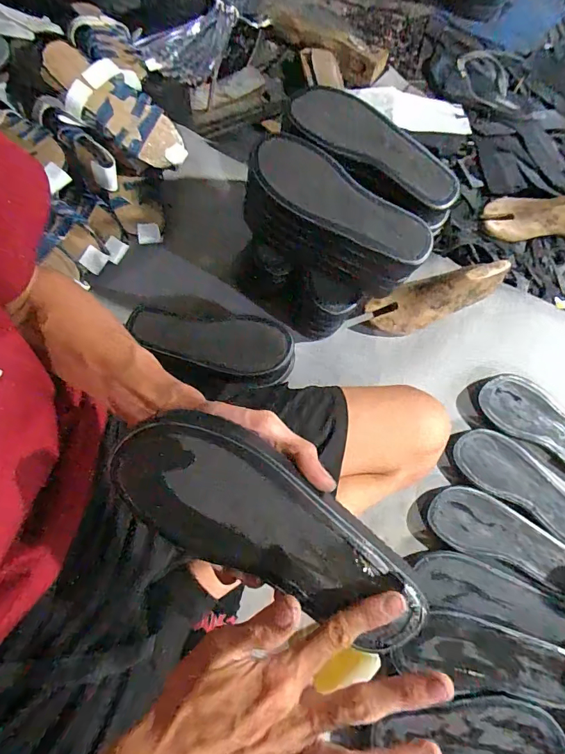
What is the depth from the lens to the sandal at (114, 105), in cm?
66.9
